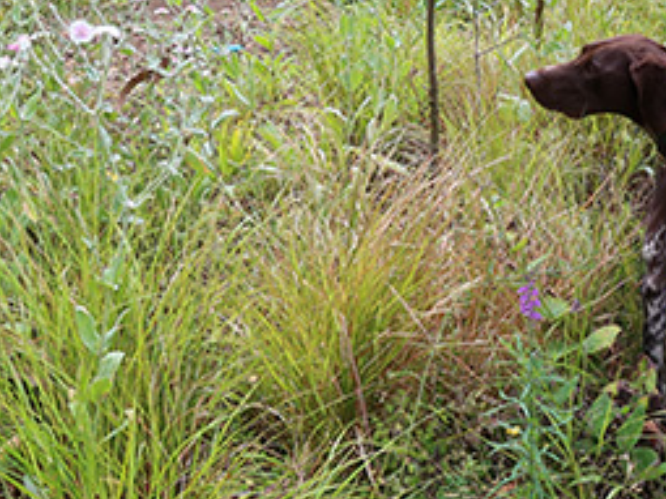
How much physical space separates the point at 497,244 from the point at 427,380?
0.51m

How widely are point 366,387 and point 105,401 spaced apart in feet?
2.14

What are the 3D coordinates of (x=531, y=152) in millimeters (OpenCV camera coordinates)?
(675, -328, 3439)

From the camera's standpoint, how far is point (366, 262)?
110 inches

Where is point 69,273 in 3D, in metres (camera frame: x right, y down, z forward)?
(-0.71, 0.06, 2.94)

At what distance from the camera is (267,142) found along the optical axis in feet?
11.9

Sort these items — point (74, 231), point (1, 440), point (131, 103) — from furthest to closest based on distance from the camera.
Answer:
point (131, 103) > point (74, 231) > point (1, 440)

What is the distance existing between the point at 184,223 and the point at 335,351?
2.54ft

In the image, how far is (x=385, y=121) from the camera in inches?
140

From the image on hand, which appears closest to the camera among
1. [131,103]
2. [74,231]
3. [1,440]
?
[1,440]

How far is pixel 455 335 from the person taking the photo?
2.78m

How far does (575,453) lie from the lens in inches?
101

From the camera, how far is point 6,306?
2694mm

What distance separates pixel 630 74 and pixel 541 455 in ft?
3.46

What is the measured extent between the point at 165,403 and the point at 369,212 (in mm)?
854

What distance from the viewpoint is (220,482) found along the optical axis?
236 cm

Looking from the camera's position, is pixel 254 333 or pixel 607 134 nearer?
pixel 254 333

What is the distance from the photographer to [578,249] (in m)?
3.08

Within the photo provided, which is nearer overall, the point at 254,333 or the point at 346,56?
the point at 254,333

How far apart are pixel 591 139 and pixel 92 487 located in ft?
7.00

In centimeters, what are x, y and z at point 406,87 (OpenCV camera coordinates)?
(28, -62, 389)

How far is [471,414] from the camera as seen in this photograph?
2781 millimetres
